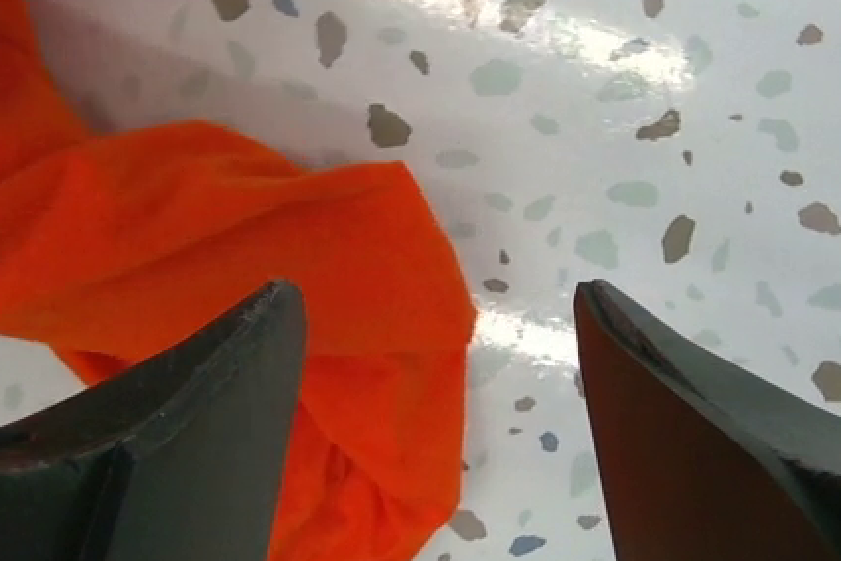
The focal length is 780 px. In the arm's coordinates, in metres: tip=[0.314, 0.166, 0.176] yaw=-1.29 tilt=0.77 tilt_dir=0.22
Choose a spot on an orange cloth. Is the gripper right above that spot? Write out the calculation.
Orange cloth: at (172, 245)
Going straight down, the gripper lands at: (418, 220)
Gap right in the image ≈ -0.075 m
Gap up in the image ≈ -0.004 m
Image right, in the arm's axes = (cos(yaw), sin(yaw)) = (cos(-1.29), sin(-1.29)) = (0.277, -0.961)
Image up, in the arm's axes = (-sin(yaw), cos(yaw)) = (0.961, 0.277)
Move = gap right × image right + gap up × image up = -0.075 × (0.277, -0.961) + (-0.004) × (0.961, 0.277) = (-0.025, 0.071) m
New position = tip + move = (0.314, 0.166) + (-0.025, 0.071) = (0.289, 0.237) m
Length of the move = √((-0.025)² + 0.071²) = 0.075 m
Lined up (within 0.02 m)? 0.075 ≥ 0.02, so no
